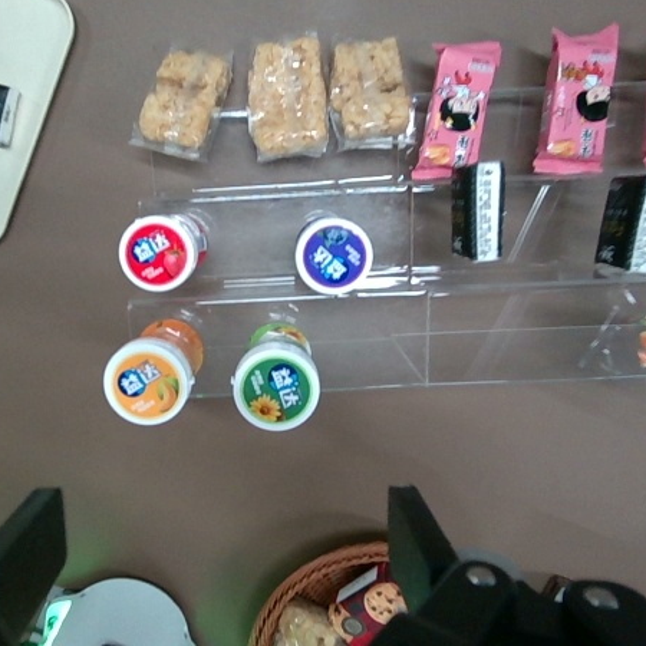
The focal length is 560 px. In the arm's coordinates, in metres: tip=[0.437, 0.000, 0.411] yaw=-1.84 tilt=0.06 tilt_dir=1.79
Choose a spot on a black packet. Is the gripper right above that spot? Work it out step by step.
Black packet: pixel (478, 185)
Going straight down, the gripper lands at: (278, 291)
Error right in the image ≈ 0.154 m
Error up in the image ≈ 0.095 m
Image right, in the arm's axes = (cos(yaw), sin(yaw)) = (cos(-1.84), sin(-1.84)) = (-0.266, -0.964)
Image up, in the arm's axes = (-sin(yaw), cos(yaw)) = (0.964, -0.266)
Move = error right * image right + error up * image up = 0.154 * (-0.266, -0.964) + 0.095 * (0.964, -0.266) = (0.051, -0.174) m
Target = tip + move = (0.437, 0.000) + (0.051, -0.174) = (0.488, -0.174) m
Length of the move = sqrt(0.051^2 + (-0.174)^2) = 0.181 m
Lined up (within 0.02 m)? 0.181 >= 0.02, so no
